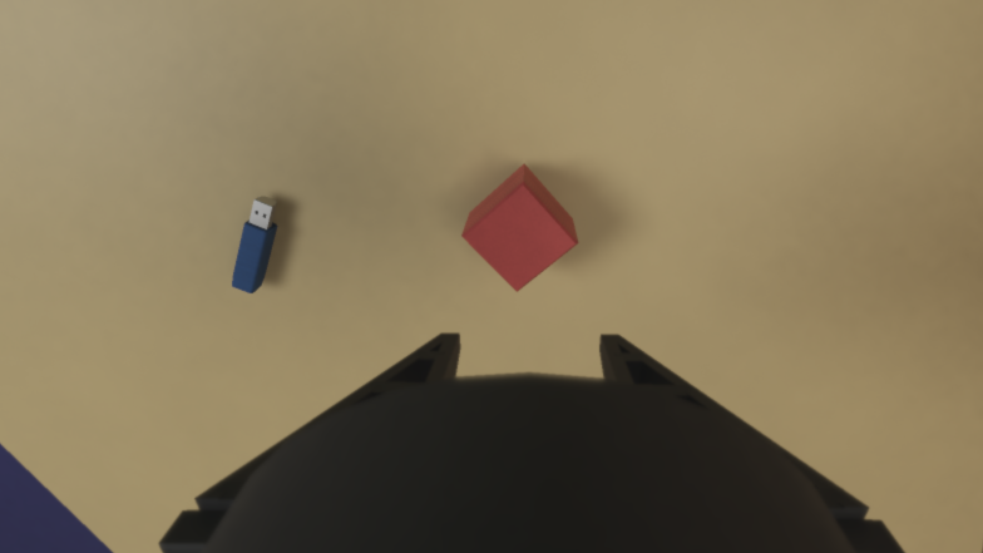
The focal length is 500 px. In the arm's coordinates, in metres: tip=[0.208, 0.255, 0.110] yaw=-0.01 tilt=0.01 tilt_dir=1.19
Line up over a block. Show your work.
Block: at (520, 228)
Spot straight below the gripper: (529, 229)
Error right in the picture ~ -0.003 m
Error up in the picture ~ 0.000 m
Picture right, in the arm's axes = (cos(yaw), sin(yaw)) = (cos(-0.01), sin(-0.01)) = (1.000, -0.010)
Picture up, in the arm's axes = (-sin(yaw), cos(yaw)) = (0.010, 1.000)
Move = error right * picture right + error up * picture up = -0.003 * (1.000, -0.010) + 0.000 * (0.010, 1.000) = (-0.003, 0.000) m
Goal = tip + move = (0.208, 0.255) + (-0.003, 0.000) = (0.205, 0.255) m
Length of the move = sqrt((-0.003)**2 + 0.000**2) = 0.003 m
Lined up already (within 0.02 m)? 0.003 < 0.02, so yes
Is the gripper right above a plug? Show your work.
Plug: at (255, 246)
Spot straight below the gripper: (529, 229)
Error right in the picture ~ -0.125 m
Error up in the picture ~ -0.016 m
Picture right, in the arm's axes = (cos(yaw), sin(yaw)) = (cos(-0.01), sin(-0.01)) = (1.000, -0.010)
Picture up, in the arm's axes = (-sin(yaw), cos(yaw)) = (0.010, 1.000)
Move = error right * picture right + error up * picture up = -0.125 * (1.000, -0.010) + (-0.016) * (0.010, 1.000) = (-0.125, -0.015) m
Goal = tip + move = (0.208, 0.255) + (-0.125, -0.015) = (0.083, 0.240) m
Length of the move = sqrt((-0.125)**2 + (-0.015)**2) = 0.126 m
Lined up (within 0.02 m)? 0.126 >= 0.02, so no
